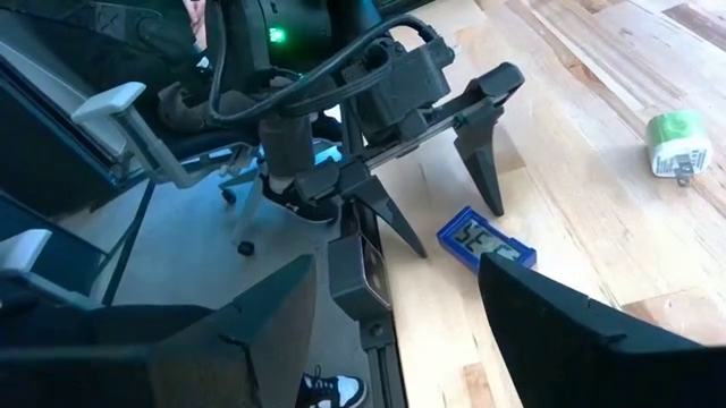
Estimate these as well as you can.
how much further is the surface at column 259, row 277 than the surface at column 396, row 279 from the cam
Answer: Approximately 1.16 m
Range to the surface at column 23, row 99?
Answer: Approximately 1.85 m
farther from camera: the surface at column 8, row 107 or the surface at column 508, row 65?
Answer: The surface at column 8, row 107
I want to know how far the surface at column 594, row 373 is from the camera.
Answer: Approximately 0.06 m
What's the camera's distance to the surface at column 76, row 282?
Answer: Approximately 1.72 m
